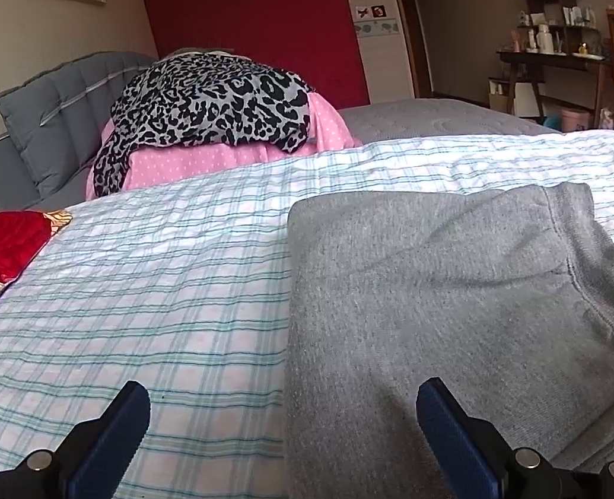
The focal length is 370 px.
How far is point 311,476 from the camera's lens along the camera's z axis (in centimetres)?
11.3

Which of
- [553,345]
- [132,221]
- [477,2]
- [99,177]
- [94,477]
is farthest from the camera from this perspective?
[477,2]

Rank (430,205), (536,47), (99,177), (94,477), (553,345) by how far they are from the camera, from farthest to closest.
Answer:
1. (536,47)
2. (99,177)
3. (430,205)
4. (553,345)
5. (94,477)

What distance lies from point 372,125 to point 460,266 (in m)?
1.724

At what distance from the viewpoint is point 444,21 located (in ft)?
12.791

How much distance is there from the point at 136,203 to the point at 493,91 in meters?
3.688

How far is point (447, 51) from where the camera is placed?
409.9 centimetres

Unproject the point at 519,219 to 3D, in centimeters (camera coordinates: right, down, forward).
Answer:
(14.2, -2.2, 21.4)

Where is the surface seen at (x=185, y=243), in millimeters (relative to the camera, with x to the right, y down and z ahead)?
(-141, -8, 411)

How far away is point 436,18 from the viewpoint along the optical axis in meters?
4.070

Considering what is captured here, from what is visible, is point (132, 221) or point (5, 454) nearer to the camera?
point (5, 454)

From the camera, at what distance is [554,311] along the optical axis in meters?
0.162

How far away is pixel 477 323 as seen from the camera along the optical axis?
0.544 ft

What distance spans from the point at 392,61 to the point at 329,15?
2.731 ft

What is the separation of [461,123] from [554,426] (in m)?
1.765

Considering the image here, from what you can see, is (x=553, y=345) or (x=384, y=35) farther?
(x=384, y=35)

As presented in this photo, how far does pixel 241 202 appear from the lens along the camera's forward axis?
1.541 feet

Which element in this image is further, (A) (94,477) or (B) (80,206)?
(B) (80,206)

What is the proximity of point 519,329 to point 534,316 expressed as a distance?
0.048 feet

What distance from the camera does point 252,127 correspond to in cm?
84.5

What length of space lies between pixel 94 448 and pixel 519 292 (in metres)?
0.204

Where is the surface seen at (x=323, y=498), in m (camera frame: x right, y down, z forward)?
(0.007, 0.085, 0.105)

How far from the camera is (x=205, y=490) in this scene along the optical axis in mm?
147
